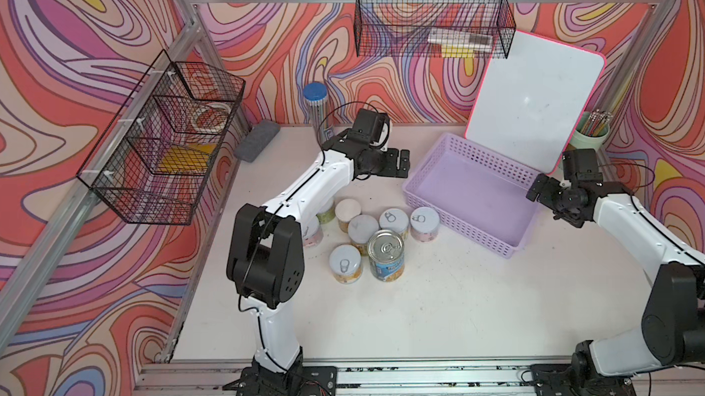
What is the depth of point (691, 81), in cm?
84.7
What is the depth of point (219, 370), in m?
0.780
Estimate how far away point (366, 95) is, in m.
1.178
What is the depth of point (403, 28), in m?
1.023
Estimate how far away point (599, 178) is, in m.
0.705
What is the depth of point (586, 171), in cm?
70.7
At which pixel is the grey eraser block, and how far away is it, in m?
(255, 143), 1.150 m
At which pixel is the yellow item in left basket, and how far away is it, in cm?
(185, 158), 72.6 cm
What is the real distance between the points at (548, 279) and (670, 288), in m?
0.490
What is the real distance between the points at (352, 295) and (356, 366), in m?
0.155
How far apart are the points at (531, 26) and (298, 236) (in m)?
0.854
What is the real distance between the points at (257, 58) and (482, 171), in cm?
74.0
